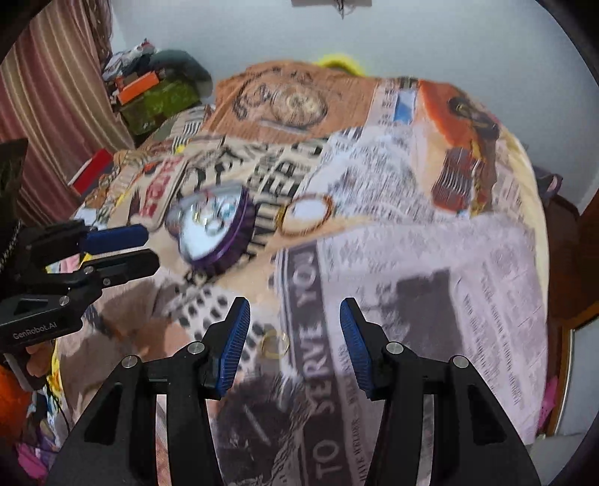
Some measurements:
Operator: Looking at this photo, would you say the point at [190, 180] is nearer to the camera than the point at [458, 353]? Return JSON.
Robot: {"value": false}
Operator: how about the point at [143, 90], is it farther than 1.8 meters from the camera
Return JSON.
Robot: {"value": false}
Operator: what is the distance from camera to the point at [166, 199] minus the distance to the point at [285, 233]
Use m. Return JSON.
Robot: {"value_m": 0.067}
Operator: From where this photo was taken, how far away is the point at [466, 390] (m)? Return JSON.
Robot: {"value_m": 0.047}
Operator: I want to know how far the point at [268, 155] is from the camera. Use m. Return JSON.
Robot: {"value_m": 0.295}
Operator: Can you measure the point at [466, 390] to the point at [268, 155] (m)? Return JSON.
Robot: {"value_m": 0.313}
